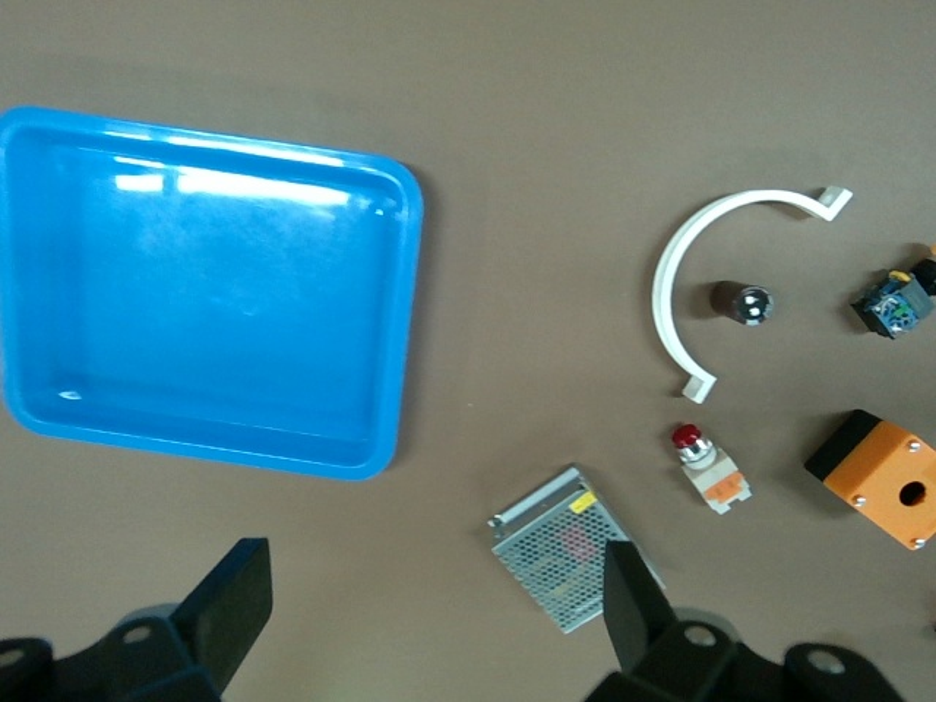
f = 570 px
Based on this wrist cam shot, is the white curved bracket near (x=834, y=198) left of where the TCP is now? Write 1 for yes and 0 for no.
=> 0
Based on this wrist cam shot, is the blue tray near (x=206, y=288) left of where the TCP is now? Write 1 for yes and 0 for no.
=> 1
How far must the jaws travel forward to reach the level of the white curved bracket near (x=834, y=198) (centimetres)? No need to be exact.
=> In the pointing direction, the distance still to close between the jaws and the white curved bracket near (x=834, y=198) is 28 cm.
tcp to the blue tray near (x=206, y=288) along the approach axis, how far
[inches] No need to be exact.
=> Counting only the direction the gripper points, the blue tray near (x=206, y=288) is ahead of the jaw tips by 13 in.
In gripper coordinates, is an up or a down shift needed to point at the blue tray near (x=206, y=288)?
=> To aim directly at the blue tray near (x=206, y=288), the end effector must shift, in its own frame, up.
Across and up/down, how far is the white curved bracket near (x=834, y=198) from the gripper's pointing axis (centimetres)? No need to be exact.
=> The in-plane displacement from the gripper axis to the white curved bracket near (x=834, y=198) amounts to 29 cm right and 16 cm up.
